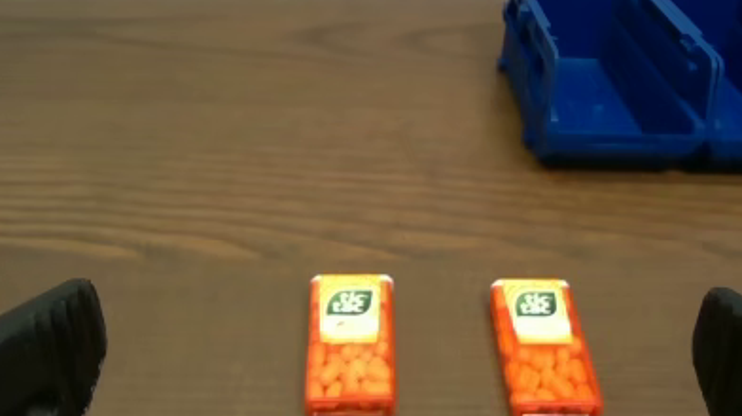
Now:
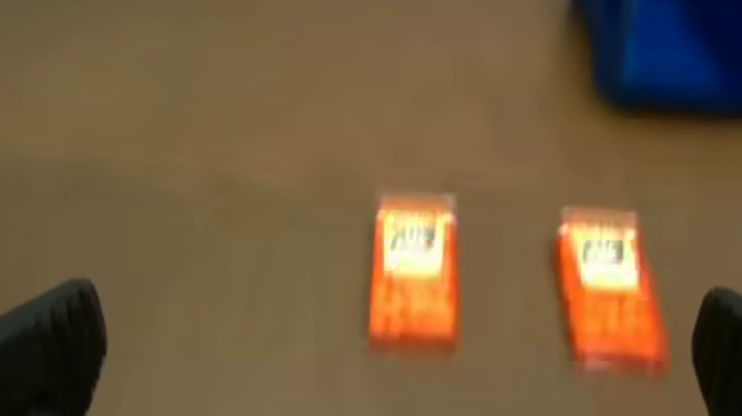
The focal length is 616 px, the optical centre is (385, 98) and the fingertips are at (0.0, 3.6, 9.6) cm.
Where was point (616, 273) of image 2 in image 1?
[549, 324]
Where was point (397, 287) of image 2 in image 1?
[334, 352]
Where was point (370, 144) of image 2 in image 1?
[304, 211]
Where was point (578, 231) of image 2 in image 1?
[511, 285]
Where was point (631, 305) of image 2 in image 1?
[565, 356]
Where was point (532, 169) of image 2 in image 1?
[466, 227]
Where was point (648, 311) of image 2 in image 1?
[581, 361]
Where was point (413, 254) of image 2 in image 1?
[350, 317]
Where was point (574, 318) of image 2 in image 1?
[510, 373]
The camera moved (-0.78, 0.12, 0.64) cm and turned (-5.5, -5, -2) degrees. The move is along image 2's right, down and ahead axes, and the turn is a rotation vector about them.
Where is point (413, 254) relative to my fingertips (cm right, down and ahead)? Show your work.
Same point in image 1: (350, 317)
Lens distortion: small, but the parallax is too slight for a reliable depth
Estimated depth ≈ 28.0 cm
Right of the camera = (x - centre x) × depth / focal length = (413 - 385) × 28.0 / 616 = 1.3 cm
Down from the camera = (y - centre y) × depth / focal length = (254 - 98) × 28.0 / 616 = 7.1 cm
From the fingertips = (right, down, depth) - fingertips = (1.3, 7.1, 28.0) - (0.0, 3.6, 9.6) = (1.3, 3.5, 18.4) cm
Would the fingertips close on that exact spot? no
